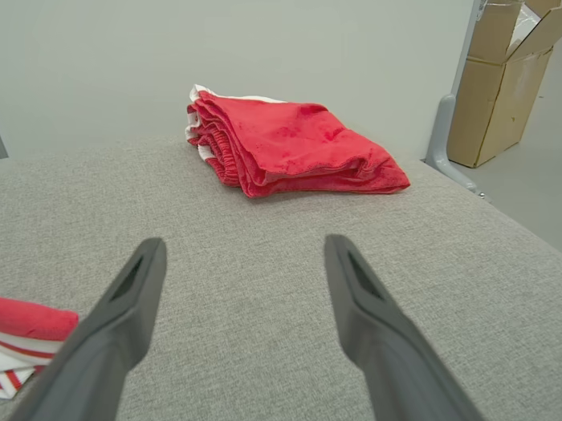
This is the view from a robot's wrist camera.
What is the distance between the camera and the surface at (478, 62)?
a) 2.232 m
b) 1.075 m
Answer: b
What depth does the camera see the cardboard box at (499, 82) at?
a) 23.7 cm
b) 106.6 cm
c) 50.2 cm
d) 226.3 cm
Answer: b
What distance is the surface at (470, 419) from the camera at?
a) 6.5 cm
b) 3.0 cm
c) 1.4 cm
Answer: a
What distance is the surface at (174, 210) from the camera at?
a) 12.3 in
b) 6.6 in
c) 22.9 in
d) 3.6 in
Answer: a
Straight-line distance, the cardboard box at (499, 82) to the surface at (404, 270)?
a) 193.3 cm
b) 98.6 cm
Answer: b
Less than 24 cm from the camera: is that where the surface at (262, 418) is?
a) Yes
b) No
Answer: a
